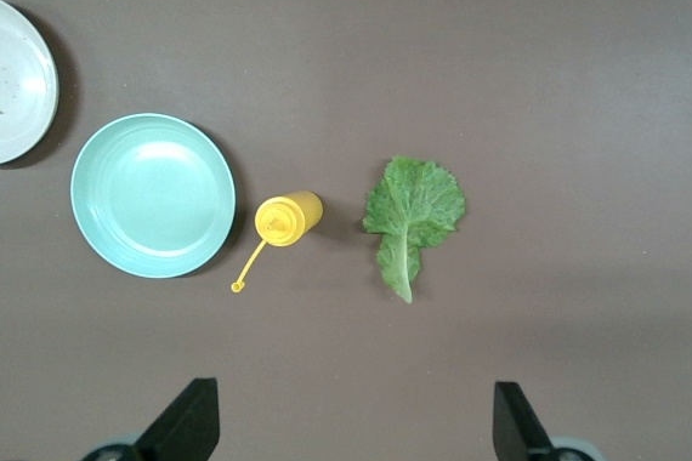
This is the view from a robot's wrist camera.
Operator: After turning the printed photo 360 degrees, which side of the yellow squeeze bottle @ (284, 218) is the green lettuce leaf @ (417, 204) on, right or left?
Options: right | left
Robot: right
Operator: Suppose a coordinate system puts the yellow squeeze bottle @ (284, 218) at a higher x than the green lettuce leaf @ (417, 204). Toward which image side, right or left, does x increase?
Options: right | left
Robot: left
